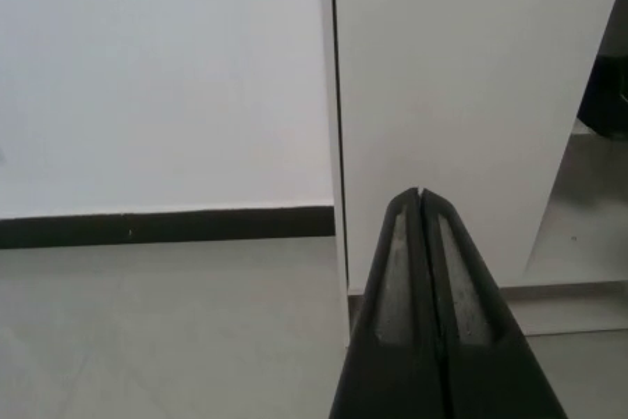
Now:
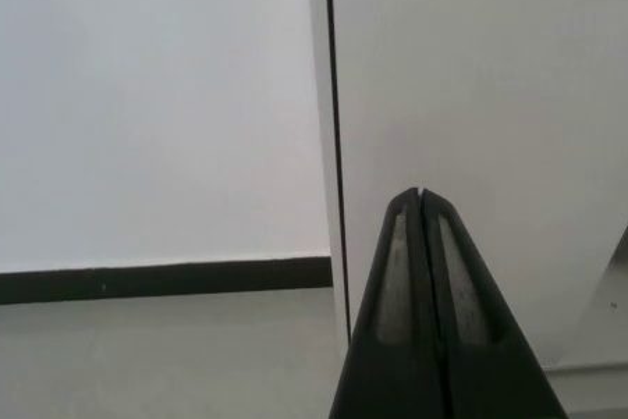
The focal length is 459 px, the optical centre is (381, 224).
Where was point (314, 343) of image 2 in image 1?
[316, 278]
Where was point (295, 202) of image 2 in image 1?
[301, 153]
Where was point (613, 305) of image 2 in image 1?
[572, 236]
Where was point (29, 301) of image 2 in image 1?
[65, 245]
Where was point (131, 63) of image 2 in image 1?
[165, 26]
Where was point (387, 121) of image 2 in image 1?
[377, 44]
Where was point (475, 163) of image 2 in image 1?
[443, 81]
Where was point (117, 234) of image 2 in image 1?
[145, 183]
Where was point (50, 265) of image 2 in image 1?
[85, 211]
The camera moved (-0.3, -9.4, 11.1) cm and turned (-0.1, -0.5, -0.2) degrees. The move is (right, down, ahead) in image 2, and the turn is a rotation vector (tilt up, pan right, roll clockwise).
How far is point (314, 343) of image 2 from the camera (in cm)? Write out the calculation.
Match in image 1: (316, 278)
Lens distortion: small
With the camera's turn undone = (316, 278) rotated by (0.1, 0.5, 0.2) degrees = (320, 277)
Shift in y = 277 - 343 = -66 px
Pixels from centre = 277 - 224 = 53 px
Depth = (focal length * move down - pixels from centre * move ahead) / shift = (459 * (-9.4) - 53 * 11.1) / (-66) = (-4314.6 - 588.3) / (-66) = -4902.9 / (-66) = 74.3 cm
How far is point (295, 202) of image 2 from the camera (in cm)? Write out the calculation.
Match in image 1: (301, 153)
Lens distortion: small
With the camera's turn undone = (301, 153) rotated by (0.1, 0.5, 0.2) degrees = (305, 152)
Shift in y = 152 - 202 = -50 px
Pixels from centre = 152 - 224 = -72 px
Depth = (focal length * move down - pixels from centre * move ahead) / shift = (459 * (-9.4) - (-72) * 11.1) / (-50) = (-4314.6 - (-799.2)) / (-50) = -3515.4 / (-50) = 70.3 cm
